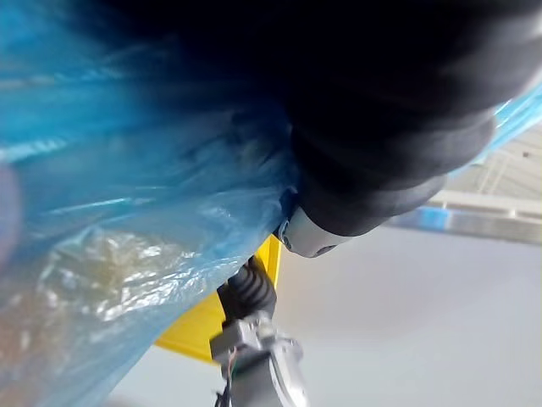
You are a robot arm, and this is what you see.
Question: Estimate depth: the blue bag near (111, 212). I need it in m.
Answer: approx. 0.079 metres

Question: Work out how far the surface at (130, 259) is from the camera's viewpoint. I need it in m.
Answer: approx. 0.083 metres

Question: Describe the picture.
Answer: A close-up wrist view shows shiny blue translucent plastic beside a large dark ribbed gripper part, with a yellow object and a metallic robotic part behind them.

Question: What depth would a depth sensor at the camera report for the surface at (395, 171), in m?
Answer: approx. 0.064 metres

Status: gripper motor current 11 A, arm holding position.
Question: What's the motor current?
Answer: 11 A

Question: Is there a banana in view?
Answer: No, there isn't.

